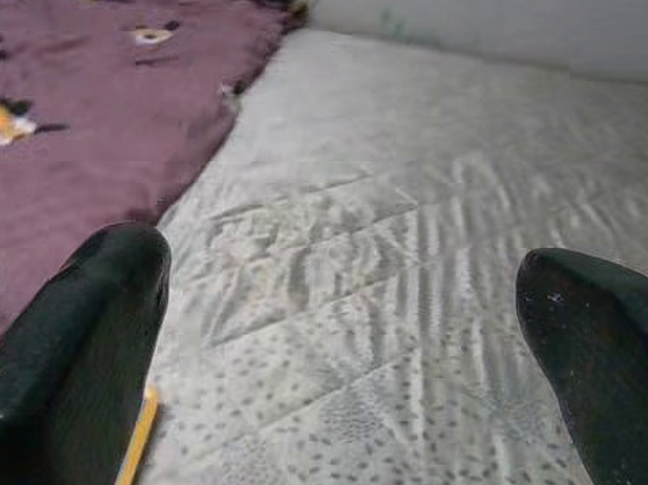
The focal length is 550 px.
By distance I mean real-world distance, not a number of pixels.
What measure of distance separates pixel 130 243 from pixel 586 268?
0.236 ft

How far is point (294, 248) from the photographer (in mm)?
660

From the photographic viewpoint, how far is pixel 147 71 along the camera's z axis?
956 millimetres

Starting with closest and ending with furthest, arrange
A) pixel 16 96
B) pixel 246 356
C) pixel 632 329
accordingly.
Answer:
pixel 632 329 < pixel 246 356 < pixel 16 96

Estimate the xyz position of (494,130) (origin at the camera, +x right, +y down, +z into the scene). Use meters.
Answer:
(0.313, -0.206, 1.021)

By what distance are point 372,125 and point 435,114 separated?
0.155 m

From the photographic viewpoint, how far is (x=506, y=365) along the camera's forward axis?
557 mm

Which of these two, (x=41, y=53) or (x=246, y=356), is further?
(x=41, y=53)

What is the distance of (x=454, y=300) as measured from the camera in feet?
2.050

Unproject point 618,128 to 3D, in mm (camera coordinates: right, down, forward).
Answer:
(594, -231, 1118)

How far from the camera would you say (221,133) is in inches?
33.45

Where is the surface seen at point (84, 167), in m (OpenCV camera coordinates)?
(-0.306, -0.096, 0.696)

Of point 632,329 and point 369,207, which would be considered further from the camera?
point 369,207

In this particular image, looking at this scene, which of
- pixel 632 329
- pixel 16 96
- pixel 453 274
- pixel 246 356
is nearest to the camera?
pixel 632 329

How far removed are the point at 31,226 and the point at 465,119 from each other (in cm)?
77.1

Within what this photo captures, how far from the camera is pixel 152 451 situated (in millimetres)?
434

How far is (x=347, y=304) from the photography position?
1.957 feet

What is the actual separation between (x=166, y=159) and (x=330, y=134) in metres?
0.288

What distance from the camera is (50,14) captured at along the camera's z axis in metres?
1.106

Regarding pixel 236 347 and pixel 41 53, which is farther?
pixel 41 53

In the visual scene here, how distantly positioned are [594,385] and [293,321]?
492mm

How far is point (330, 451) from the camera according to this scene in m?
0.453

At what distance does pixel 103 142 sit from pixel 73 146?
3.8 centimetres
